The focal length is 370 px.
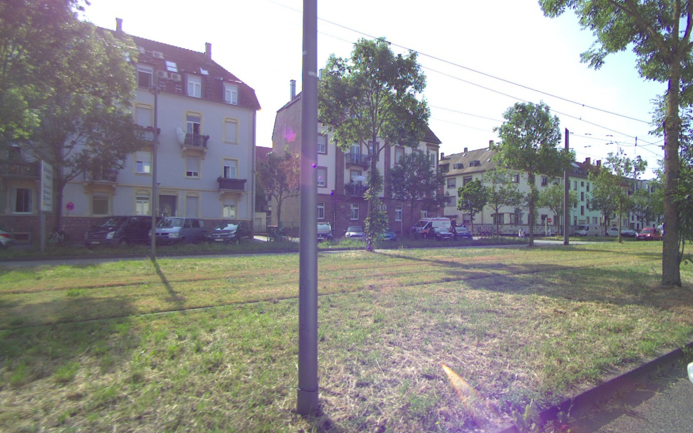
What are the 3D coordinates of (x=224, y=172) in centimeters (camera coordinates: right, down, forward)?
(-1141, -396, 3441)

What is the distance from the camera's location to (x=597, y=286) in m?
7.37

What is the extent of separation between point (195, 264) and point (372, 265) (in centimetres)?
540

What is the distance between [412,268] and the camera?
10.4 metres

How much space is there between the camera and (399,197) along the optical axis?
119 feet

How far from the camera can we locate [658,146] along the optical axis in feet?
24.7

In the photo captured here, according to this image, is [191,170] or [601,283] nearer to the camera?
[601,283]

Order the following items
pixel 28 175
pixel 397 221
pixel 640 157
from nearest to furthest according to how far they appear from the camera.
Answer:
pixel 28 175, pixel 640 157, pixel 397 221

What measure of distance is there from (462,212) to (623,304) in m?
59.5

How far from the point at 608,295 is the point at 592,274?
2.64 meters

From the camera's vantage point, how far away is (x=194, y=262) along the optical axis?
11585mm

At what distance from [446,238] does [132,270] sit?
88.7 feet

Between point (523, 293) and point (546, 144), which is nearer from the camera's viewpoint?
point (523, 293)

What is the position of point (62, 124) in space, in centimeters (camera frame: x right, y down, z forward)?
(-1739, -540, 2271)

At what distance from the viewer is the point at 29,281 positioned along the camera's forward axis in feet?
25.9

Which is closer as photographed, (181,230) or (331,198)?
(181,230)

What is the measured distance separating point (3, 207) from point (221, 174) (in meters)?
15.0

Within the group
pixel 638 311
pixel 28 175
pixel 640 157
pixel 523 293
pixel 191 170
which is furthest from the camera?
pixel 191 170

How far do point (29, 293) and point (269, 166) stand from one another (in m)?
19.8

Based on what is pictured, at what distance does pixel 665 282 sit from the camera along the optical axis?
717 centimetres

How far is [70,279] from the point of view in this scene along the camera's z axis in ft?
26.5

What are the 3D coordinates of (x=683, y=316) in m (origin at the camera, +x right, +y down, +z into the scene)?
(4.75, 1.36, 5.07)

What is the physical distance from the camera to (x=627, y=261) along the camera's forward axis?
41.1 ft
